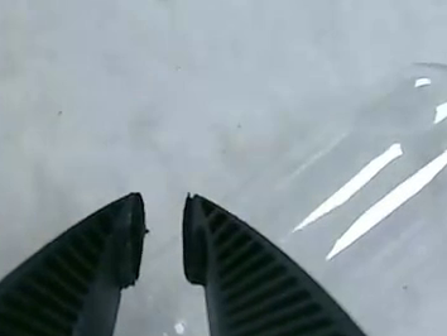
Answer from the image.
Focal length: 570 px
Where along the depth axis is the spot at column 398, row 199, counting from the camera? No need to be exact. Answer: 7 inches
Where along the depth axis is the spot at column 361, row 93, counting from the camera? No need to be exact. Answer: 7 inches
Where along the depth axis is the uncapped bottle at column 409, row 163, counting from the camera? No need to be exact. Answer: 7 inches
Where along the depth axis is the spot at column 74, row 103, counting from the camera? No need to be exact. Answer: 7 inches
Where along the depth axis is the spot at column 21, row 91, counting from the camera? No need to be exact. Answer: 7 inches
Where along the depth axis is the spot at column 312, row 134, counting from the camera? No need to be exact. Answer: 7 inches
